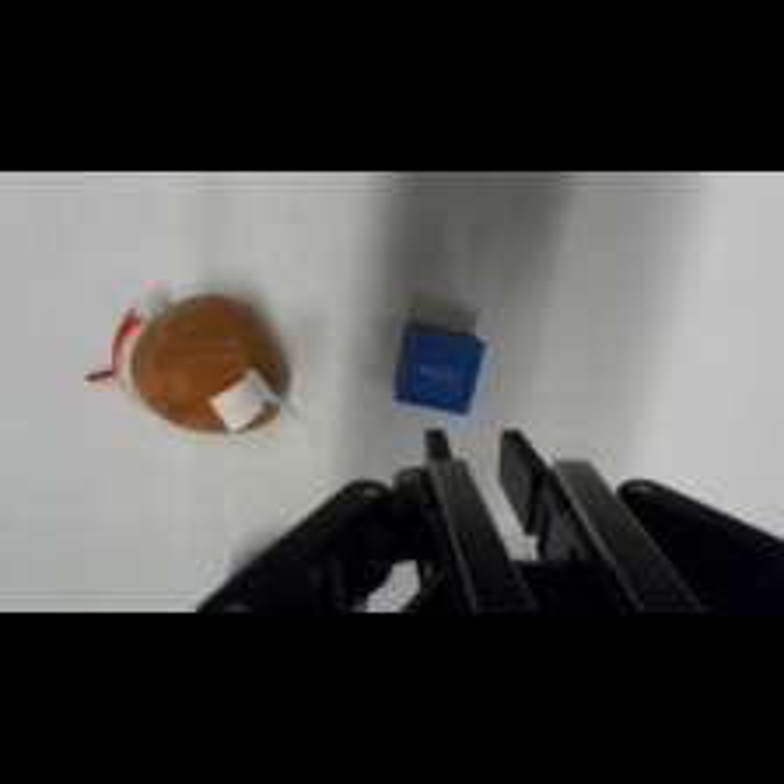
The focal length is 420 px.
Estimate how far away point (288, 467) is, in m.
0.369
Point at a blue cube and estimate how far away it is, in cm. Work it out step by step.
Location: (439, 365)
Edge pixels: (427, 408), (447, 330)
Span in the image = √((447 − 427)² + (408 − 330)²) = 81 px
True span ≈ 5.7 cm
Distance from the camera = focal length × true span ÷ span in the image = 420 × 5.7 ÷ 81 = 29.6 cm
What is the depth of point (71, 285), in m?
0.336
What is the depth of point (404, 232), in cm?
32.8
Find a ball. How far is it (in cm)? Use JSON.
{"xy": [201, 362], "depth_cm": 27.4}
